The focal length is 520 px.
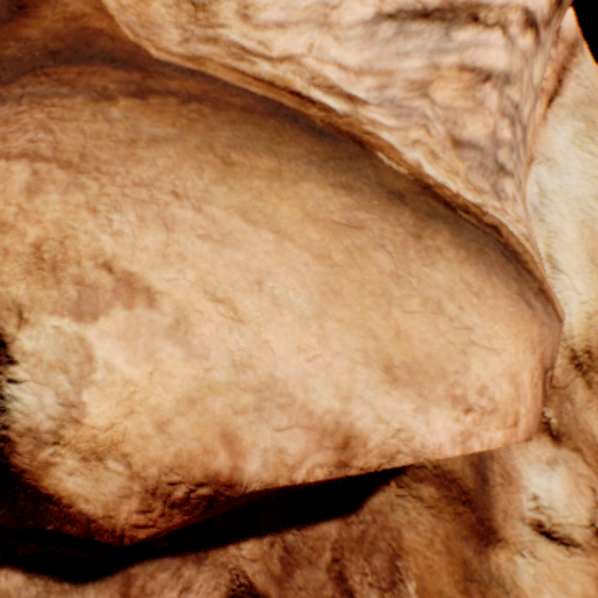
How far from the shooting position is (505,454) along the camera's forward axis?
510cm

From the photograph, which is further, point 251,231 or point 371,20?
point 371,20

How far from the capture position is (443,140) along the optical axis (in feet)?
12.9

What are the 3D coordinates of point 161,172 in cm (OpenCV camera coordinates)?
(-90, -81, 337)

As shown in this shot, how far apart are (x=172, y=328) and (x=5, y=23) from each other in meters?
3.51

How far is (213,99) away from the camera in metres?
3.86

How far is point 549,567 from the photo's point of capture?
500 cm

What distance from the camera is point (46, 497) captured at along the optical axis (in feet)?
9.70

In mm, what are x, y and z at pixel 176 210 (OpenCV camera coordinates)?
(-774, -545, 3242)

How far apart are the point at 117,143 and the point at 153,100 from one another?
1.74 feet

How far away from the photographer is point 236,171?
3445mm

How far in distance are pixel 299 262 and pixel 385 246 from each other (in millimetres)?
579

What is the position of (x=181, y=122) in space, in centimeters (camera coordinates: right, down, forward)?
(-83, -123, 366)

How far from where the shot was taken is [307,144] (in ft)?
12.1

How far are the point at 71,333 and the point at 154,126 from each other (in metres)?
1.61

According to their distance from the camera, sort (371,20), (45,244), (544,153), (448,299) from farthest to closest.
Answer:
(544,153) → (371,20) → (448,299) → (45,244)

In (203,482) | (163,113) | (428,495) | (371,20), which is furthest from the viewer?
(428,495)

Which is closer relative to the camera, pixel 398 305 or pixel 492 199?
pixel 398 305

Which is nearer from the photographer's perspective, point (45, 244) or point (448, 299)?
point (45, 244)

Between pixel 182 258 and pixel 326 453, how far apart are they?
1.41m

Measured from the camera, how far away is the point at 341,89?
4141mm

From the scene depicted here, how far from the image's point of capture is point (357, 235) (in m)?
3.36

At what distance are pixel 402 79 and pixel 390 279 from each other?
5.81 feet
